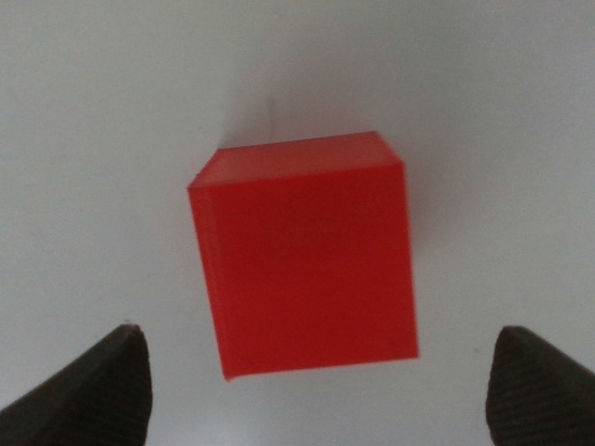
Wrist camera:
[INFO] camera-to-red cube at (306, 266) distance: 0.14 m
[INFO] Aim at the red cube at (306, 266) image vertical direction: Up
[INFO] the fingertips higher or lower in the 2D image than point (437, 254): Lower
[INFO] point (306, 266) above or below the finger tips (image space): Above
